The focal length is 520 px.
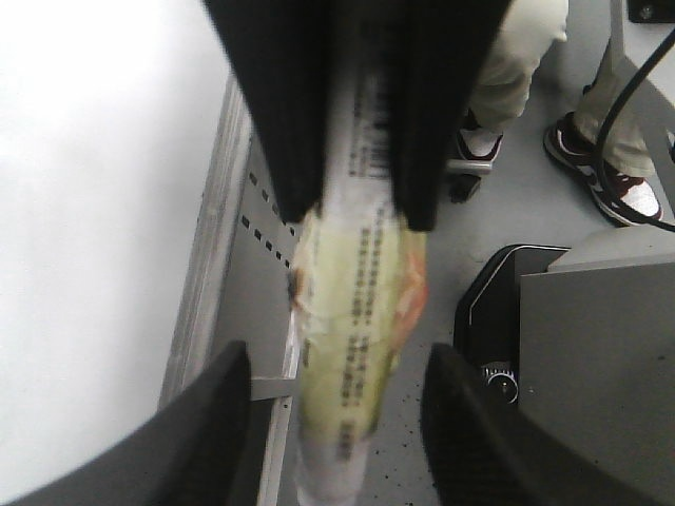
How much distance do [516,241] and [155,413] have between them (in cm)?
107.3

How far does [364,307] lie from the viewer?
0.299 feet

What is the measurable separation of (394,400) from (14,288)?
0.906 meters

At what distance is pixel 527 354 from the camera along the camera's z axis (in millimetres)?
795

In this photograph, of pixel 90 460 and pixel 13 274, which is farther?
pixel 13 274

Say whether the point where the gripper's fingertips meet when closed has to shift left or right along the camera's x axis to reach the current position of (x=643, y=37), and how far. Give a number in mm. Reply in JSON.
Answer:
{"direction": "right", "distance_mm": 226}

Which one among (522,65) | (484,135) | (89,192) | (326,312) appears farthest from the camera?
(484,135)

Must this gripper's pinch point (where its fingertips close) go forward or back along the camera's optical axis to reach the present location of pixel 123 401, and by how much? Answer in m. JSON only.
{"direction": "forward", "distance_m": 0.109}

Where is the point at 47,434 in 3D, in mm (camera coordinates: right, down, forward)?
(-113, 79, 204)

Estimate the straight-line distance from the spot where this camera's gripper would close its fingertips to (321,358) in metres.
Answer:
0.023

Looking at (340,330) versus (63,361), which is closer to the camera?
(340,330)

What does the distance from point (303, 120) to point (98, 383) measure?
187mm

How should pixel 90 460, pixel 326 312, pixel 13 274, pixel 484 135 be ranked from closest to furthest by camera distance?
pixel 90 460
pixel 326 312
pixel 13 274
pixel 484 135

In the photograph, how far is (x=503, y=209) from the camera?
110.2cm

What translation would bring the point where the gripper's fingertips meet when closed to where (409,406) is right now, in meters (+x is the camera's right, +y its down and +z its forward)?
(0.139, 0.306, 0.899)

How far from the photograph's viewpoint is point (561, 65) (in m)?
1.189

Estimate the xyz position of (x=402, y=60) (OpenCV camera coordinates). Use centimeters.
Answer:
(1.0, -2.7, 8.1)

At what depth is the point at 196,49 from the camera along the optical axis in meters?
0.269

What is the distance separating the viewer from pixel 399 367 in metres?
1.036

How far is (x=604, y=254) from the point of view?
2.417 feet

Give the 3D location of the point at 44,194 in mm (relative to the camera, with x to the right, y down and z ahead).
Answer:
(-119, -15, 212)

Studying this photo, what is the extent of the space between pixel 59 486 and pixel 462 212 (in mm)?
1086

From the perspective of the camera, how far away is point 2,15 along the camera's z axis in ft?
0.685

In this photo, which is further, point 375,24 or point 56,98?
point 56,98

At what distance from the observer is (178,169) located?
0.254 metres

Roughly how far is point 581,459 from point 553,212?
43.39 inches
